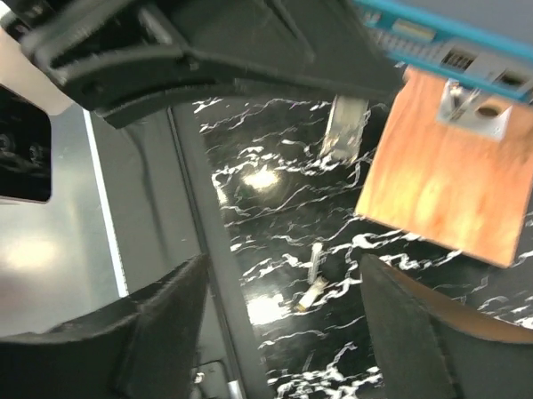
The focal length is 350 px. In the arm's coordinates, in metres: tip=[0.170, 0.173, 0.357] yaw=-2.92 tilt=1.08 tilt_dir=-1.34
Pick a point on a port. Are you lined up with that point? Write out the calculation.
Port: pixel (459, 59)
Going straight down, the gripper lands at: (295, 283)
Error right in the image ≈ 0.108 m
Error up in the image ≈ 0.128 m
Image right, in the arm's axes = (cos(yaw), sin(yaw)) = (cos(-2.92), sin(-2.92)) = (-0.976, -0.220)
Image up, in the arm's axes = (-sin(yaw), cos(yaw)) = (0.220, -0.976)
Move = error right × image right + error up × image up = 0.108 × (-0.976, -0.220) + 0.128 × (0.220, -0.976) = (-0.077, -0.149) m
Goal = tip + move = (0.170, 0.173) + (-0.077, -0.149) = (0.093, 0.024) m
Length of the move = √((-0.077)² + (-0.149)²) = 0.168 m
Lined up (within 0.02 m)? 0.168 ≥ 0.02, so no
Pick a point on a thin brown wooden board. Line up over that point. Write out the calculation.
Thin brown wooden board: pixel (451, 186)
Going straight down, the gripper lands at: (295, 283)
Error right in the image ≈ 0.225 m
Error up in the image ≈ 0.134 m
Image right, in the arm's axes = (cos(yaw), sin(yaw)) = (cos(-2.92), sin(-2.92)) = (-0.976, -0.220)
Image up, in the arm's axes = (-sin(yaw), cos(yaw)) = (0.220, -0.976)
Move = error right × image right + error up × image up = 0.225 × (-0.976, -0.220) + 0.134 × (0.220, -0.976) = (-0.190, -0.180) m
Goal = tip + move = (0.170, 0.173) + (-0.190, -0.180) = (-0.020, -0.007) m
Length of the move = √((-0.190)² + (-0.180)²) = 0.262 m
Already lined up (within 0.02 m)? 0.262 ≥ 0.02, so no
